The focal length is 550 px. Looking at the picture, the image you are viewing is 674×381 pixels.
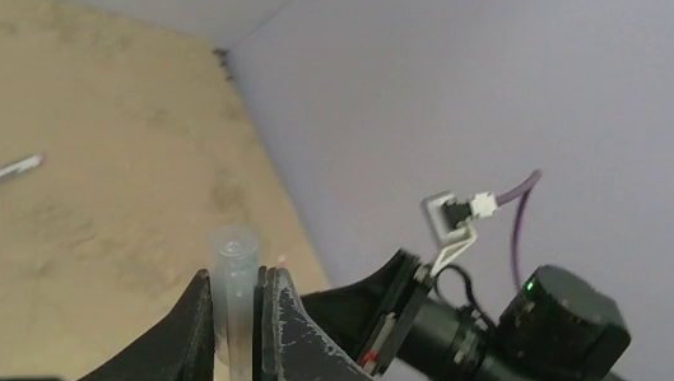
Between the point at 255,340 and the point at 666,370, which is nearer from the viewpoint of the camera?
the point at 255,340

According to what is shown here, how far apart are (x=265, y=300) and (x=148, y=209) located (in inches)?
20.44

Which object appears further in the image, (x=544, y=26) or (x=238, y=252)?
(x=544, y=26)

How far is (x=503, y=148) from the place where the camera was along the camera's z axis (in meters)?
0.795

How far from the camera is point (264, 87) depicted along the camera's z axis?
3.173 feet

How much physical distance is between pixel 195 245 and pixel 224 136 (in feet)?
0.760

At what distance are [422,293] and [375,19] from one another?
1.885 feet

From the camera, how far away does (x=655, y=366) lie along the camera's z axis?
2.343 ft

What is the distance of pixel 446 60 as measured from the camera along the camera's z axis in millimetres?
826

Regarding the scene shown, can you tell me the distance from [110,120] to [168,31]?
27.0cm

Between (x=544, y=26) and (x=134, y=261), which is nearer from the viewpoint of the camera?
(x=134, y=261)

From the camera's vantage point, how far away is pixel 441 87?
831 mm

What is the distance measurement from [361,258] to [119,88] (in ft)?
1.491

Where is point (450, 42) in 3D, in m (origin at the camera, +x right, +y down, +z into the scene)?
(0.164, -0.217, 0.823)

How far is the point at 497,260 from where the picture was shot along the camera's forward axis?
80.1 centimetres

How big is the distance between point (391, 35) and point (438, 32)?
7.4cm

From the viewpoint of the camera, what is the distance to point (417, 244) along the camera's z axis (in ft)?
2.796

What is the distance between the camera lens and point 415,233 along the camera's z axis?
85.3 cm

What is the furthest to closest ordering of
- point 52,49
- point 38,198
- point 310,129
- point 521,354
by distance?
point 310,129, point 52,49, point 38,198, point 521,354

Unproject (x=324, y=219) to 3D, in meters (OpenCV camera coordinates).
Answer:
(-0.024, 0.049, 0.920)

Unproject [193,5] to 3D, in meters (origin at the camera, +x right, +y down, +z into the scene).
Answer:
(-0.219, -0.281, 0.809)

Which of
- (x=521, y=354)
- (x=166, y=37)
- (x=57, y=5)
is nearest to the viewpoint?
(x=521, y=354)

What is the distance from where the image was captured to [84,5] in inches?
26.97
